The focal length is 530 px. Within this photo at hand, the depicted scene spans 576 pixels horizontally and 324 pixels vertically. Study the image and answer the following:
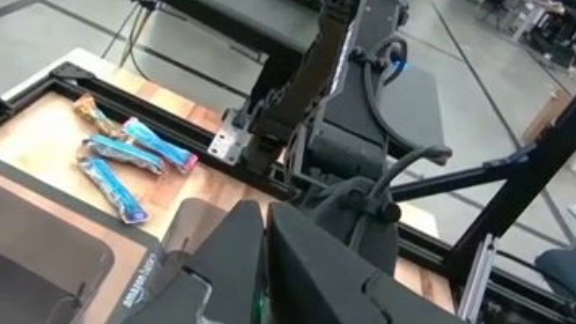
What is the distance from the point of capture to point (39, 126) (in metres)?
0.64

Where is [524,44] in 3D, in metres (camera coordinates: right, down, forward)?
(2.010, -1.017, 4.777)

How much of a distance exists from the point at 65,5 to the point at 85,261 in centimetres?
236.0

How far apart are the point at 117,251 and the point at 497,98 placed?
3.56m

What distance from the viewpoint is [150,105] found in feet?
2.54

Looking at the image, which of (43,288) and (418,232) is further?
(418,232)

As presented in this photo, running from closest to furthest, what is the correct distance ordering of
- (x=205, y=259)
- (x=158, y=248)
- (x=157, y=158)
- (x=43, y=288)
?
(x=205, y=259), (x=43, y=288), (x=158, y=248), (x=157, y=158)

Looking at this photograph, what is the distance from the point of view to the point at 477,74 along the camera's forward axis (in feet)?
12.90

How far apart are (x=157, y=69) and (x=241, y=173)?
183.9 centimetres

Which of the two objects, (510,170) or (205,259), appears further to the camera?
(510,170)

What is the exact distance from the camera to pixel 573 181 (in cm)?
344.5

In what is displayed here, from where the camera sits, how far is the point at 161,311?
6.2 centimetres

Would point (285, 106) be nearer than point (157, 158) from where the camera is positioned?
No

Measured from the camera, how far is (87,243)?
0.55m

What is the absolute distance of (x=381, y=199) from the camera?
12.64 inches

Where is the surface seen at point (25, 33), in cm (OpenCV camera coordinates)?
(-117.7, -57.5, 219.7)

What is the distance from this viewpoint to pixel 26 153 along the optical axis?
0.60 metres

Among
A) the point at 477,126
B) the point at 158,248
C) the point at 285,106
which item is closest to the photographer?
the point at 158,248

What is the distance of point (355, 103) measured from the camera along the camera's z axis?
38.5 cm

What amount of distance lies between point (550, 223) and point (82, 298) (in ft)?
8.99

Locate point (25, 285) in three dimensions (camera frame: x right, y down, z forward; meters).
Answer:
(-0.250, 0.118, 0.479)

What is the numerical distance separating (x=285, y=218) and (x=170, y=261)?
508 mm

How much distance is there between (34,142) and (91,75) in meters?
0.18
